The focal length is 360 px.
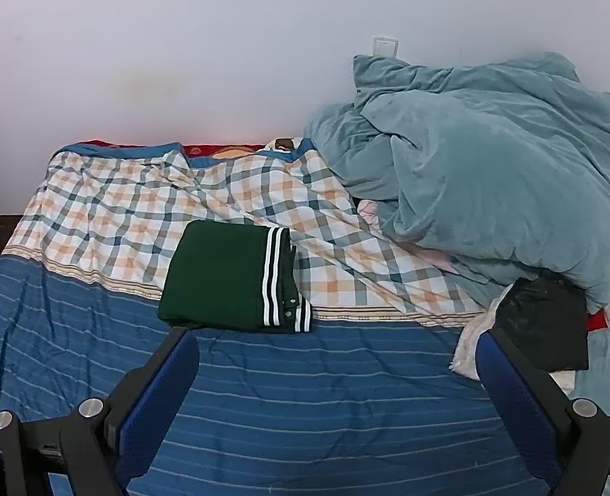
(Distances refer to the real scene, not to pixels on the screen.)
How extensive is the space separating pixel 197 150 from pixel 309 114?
16.63 inches

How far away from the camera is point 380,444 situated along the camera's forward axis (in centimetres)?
67.1

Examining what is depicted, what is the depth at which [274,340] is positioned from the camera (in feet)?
2.704

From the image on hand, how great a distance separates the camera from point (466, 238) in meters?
0.761

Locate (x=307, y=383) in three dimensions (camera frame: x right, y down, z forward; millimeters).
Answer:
(0, 302, 759)

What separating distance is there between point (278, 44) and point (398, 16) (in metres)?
0.372

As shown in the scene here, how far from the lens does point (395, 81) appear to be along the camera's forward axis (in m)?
1.018

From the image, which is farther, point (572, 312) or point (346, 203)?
point (346, 203)

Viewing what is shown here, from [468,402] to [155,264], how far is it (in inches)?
34.88

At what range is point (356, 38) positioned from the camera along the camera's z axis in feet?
3.040

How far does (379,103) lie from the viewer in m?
1.050

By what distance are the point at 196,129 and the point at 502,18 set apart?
42.81 inches

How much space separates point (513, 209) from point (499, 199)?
0.132ft

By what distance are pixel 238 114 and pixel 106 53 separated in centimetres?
52.3

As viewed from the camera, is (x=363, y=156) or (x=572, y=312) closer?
(x=572, y=312)

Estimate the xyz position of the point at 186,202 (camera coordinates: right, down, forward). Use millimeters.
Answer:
(-376, -139, 1083)

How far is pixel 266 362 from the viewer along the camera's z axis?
78.5 cm

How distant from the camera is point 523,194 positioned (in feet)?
2.283

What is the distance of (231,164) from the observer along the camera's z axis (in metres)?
1.198

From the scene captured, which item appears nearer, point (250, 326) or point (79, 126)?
point (250, 326)

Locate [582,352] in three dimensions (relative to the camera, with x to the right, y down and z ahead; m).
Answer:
(0.693, 0.280, 0.676)
